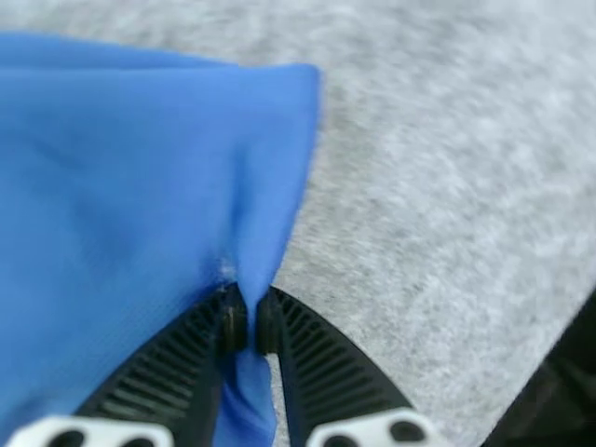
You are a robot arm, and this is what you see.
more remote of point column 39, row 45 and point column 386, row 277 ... Point column 386, row 277
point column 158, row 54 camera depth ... 129 mm
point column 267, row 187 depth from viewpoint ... 130 mm
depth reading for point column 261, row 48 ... 133 mm
